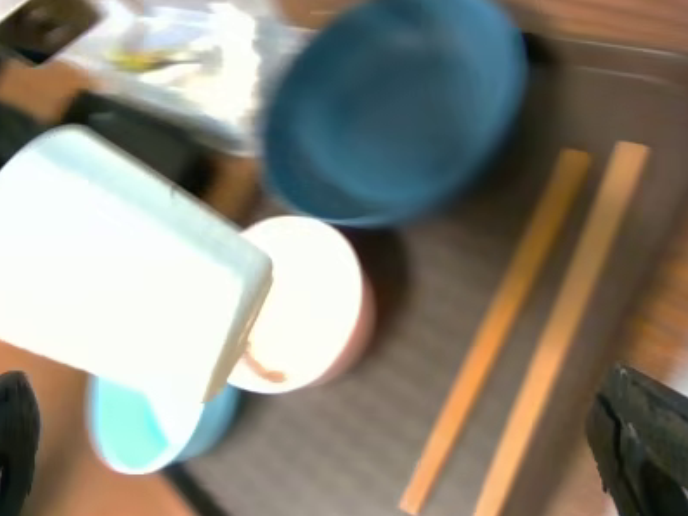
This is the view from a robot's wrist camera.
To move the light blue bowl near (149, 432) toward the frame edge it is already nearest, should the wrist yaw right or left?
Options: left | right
right
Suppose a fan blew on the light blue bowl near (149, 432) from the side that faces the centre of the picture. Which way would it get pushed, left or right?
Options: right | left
left
